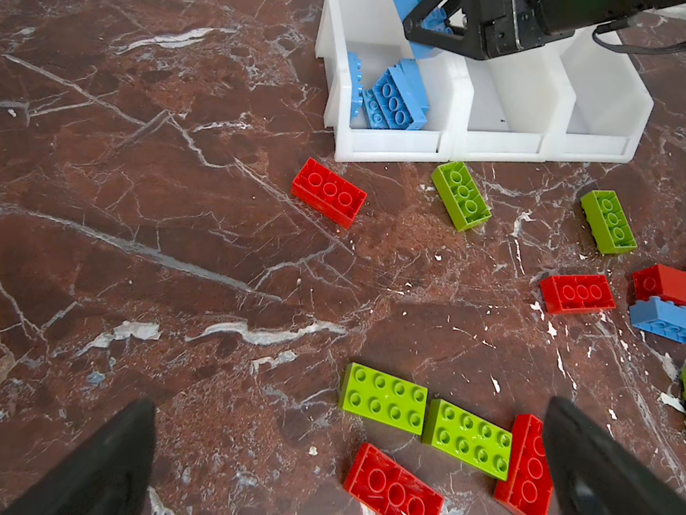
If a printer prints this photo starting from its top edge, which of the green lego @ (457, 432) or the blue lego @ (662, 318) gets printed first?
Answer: the blue lego
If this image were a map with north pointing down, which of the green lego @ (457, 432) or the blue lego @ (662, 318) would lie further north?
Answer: the green lego
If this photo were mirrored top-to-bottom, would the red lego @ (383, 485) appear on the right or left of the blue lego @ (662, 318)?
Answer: left
